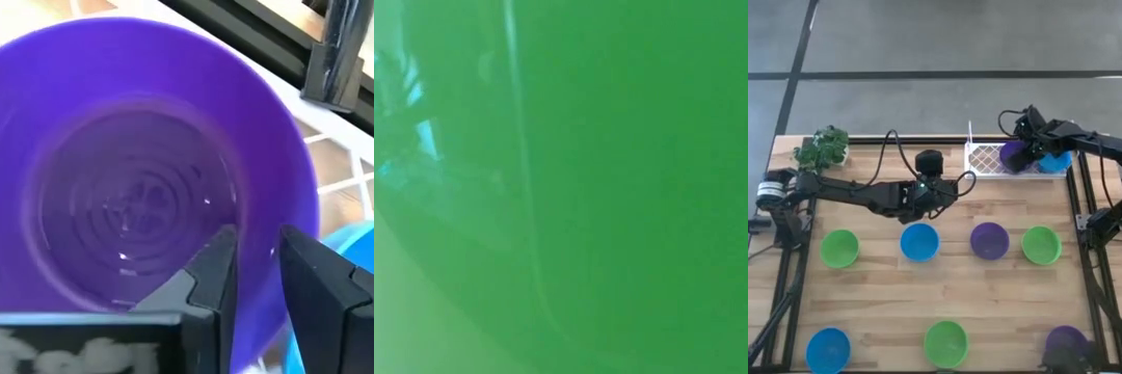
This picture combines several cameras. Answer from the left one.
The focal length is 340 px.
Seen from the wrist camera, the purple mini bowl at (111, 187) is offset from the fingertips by 0.061 meters to the left.
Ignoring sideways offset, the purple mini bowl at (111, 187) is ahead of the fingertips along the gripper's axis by 0.034 meters.
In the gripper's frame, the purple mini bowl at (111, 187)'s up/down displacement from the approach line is 0.006 meters up.
